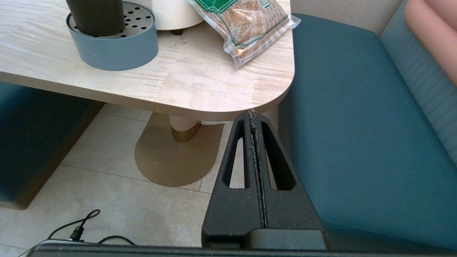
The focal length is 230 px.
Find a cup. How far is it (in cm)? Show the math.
Position in the image: (94, 16)
Edge pixels: (74, 18), (123, 18)
Apparent size = 123 - 74 = 49 px
Physical size ≈ 6.0 cm
Distance = focal length · physical size / apparent size = 230 · 6.0 / 49 = 28.2 cm
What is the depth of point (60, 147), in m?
0.91
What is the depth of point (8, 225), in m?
0.80
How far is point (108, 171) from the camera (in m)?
0.95
